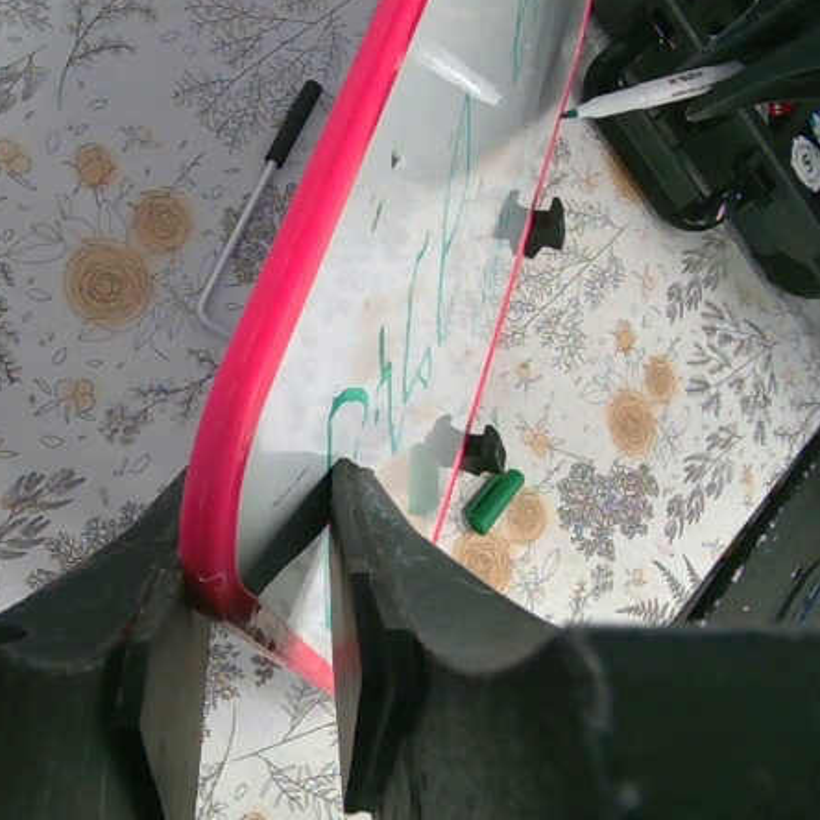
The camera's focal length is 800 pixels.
Side of the marker at x=676, y=89 with respect to the end effector: left or right?
=> right
The marker at x=676, y=89: how far in front of the fingers, along the direction the hand points?
=> approximately 21.8 centimeters
